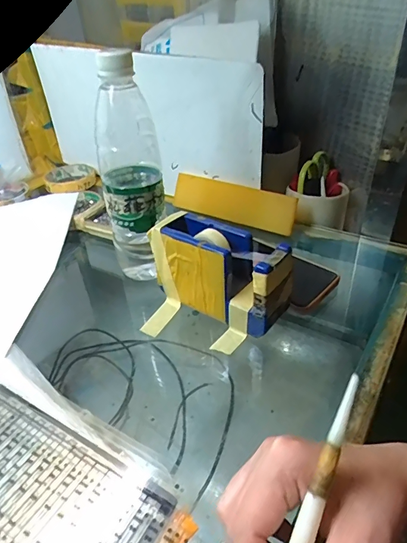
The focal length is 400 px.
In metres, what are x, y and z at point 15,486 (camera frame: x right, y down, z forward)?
(-0.125, 0.143, 0.263)

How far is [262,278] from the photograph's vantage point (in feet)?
1.06

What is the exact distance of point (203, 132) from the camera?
0.55 metres

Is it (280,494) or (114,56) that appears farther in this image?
(114,56)

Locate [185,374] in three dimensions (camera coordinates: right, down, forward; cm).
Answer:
(-2.6, 14.5, 55.8)

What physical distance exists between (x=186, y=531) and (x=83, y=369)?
0.38m

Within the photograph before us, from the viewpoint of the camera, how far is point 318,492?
19.1cm

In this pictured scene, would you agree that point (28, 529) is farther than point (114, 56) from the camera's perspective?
No

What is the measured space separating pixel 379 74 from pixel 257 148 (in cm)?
17.0

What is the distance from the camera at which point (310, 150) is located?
60.4 cm

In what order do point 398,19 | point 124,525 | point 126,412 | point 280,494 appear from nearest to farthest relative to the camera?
point 280,494 < point 124,525 < point 398,19 < point 126,412

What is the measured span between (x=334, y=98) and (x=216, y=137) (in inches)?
6.93

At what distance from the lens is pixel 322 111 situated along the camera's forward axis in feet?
1.87

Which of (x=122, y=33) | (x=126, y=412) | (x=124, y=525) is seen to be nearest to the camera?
(x=124, y=525)

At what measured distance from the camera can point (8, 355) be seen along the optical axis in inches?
14.32

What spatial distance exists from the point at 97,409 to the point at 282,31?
1.901 feet

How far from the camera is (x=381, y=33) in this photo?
0.46 m

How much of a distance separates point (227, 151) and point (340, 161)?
0.580ft

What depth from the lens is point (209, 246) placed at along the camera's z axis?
35.0 cm

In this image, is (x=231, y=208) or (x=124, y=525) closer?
(x=124, y=525)

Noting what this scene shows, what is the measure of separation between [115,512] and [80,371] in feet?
1.14

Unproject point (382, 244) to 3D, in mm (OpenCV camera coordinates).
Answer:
(223, -34, 494)

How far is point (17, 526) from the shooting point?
0.24 meters
